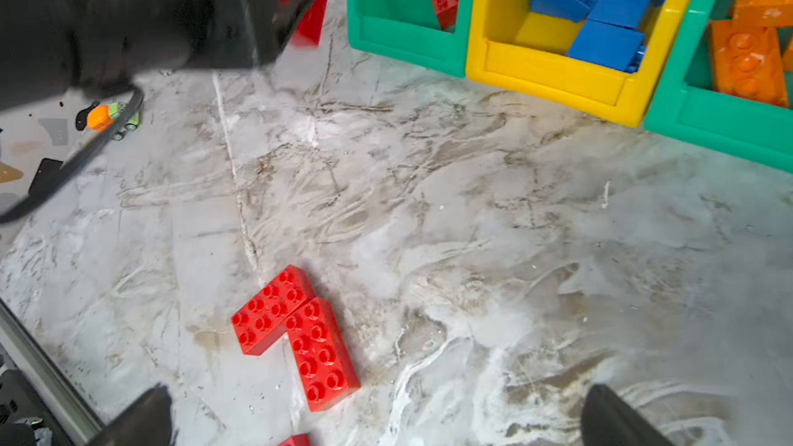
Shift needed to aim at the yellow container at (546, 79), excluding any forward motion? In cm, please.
It needs 11.1 centimeters to the right and 1.5 centimeters up.

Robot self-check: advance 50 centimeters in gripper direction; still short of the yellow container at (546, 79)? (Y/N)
N

